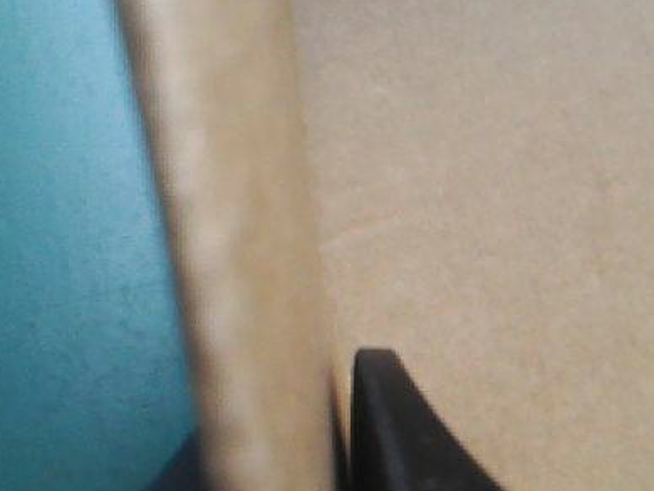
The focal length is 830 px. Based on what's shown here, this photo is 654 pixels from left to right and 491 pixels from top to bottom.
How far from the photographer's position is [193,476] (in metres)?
0.085

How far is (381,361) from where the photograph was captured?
113 mm

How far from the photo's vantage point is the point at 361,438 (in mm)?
101

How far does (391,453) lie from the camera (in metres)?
0.089
